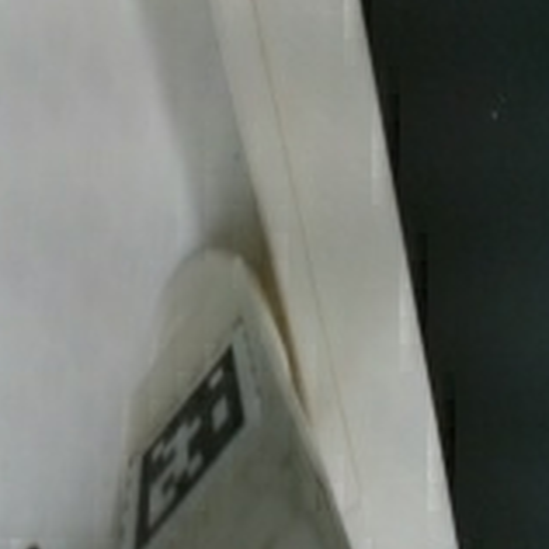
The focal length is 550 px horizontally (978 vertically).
### Give me the range from the camera to the spot at pixel 192,241. Answer in centimeters. No need to be exact. Return JSON.
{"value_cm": 14}

### What is the distance between the camera and the spot at pixel 474,105? Answer in centimeters. No need to be exact. Return JSON.
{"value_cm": 16}

### What's the front-to-back distance from the spot at pixel 210,321 to the spot at pixel 547,123, relative to the camera? Answer in centimeters. No need to be exact. Return JSON.
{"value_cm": 6}

### How far away from the viewer does the spot at pixel 161,126 sit? Answer in centimeters. No need to be exact. Return JSON.
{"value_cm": 14}

### Along the viewing direction, how far away is the spot at pixel 349,425? Answer in centimeters. No need to be exact. Return JSON.
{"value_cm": 13}

### Looking at this photo, what's the depth of the spot at pixel 241,425? Answer in centimeters. No need to be exact. Return JSON.
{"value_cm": 8}

### Please give distance of the spot at pixel 192,241 from the spot at pixel 349,425. Answer in centimeters. No need to be exact. Return JSON.
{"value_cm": 5}

